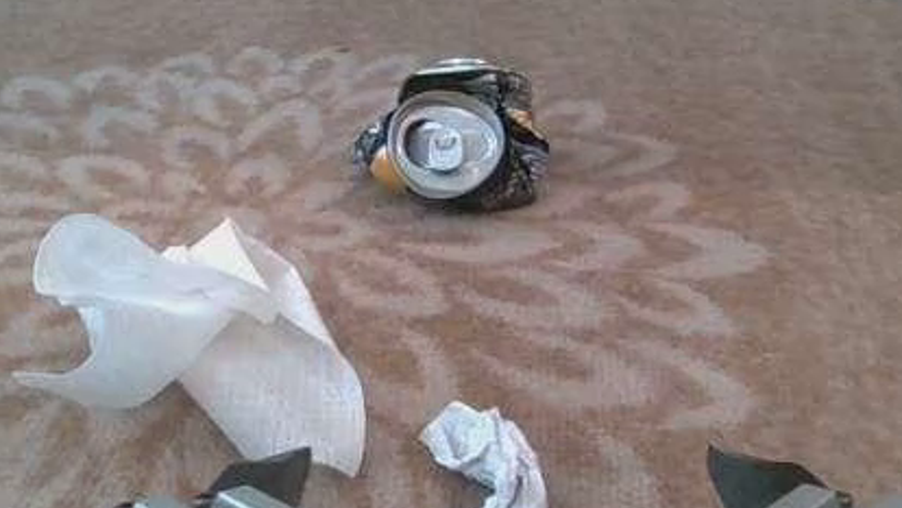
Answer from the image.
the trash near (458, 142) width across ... 0.079 metres.
